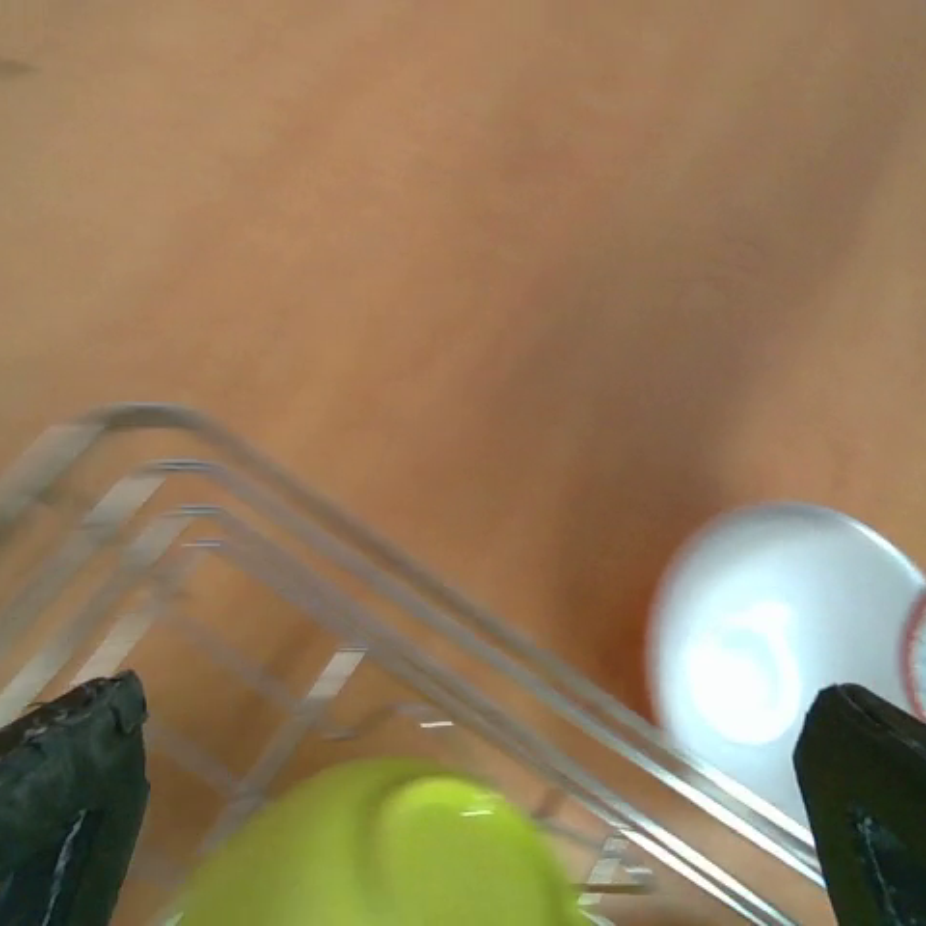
Which way should the camera pan to push the dish rack near (116, 550) out of the frame as quickly as possible: right or left?
Answer: right
Is a rightward sweep from the image centre the one that risks meeting the white bowl near (786, 602)?
Answer: yes
If someone accidentally deleted half the image and the part of the dish rack near (116, 550) survived, which half went, right or left?
Answer: right
Hit the white bowl near (786, 602) sideways toward the nearest side edge of the frame. Which way is that, left or right?
Answer: right
